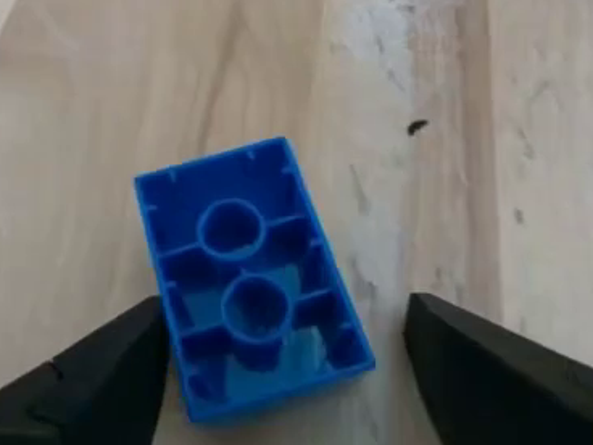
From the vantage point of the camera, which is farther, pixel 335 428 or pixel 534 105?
pixel 534 105

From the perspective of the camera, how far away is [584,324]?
0.116 meters

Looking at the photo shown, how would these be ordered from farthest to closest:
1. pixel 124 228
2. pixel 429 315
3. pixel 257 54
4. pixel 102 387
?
pixel 257 54 > pixel 124 228 > pixel 429 315 > pixel 102 387

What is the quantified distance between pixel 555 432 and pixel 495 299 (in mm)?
52

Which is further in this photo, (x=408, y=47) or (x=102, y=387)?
(x=408, y=47)

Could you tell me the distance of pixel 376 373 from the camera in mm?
109

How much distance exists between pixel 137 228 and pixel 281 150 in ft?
0.135

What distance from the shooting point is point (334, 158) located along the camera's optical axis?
13.1 centimetres

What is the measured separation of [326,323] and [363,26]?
90 millimetres

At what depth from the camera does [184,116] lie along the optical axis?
134 mm

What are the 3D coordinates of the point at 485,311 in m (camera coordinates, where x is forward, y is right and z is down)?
(0.116, 0.040, 0.019)

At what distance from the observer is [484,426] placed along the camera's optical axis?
81 mm

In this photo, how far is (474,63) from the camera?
0.144 m

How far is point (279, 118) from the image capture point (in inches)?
5.32

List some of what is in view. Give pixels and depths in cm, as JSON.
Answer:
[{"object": "blue brick", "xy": [250, 278], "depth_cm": 9.2}]

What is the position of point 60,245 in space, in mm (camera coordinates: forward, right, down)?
(118, -56, 6)

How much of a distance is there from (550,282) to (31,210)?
120 millimetres

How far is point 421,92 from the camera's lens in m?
0.140
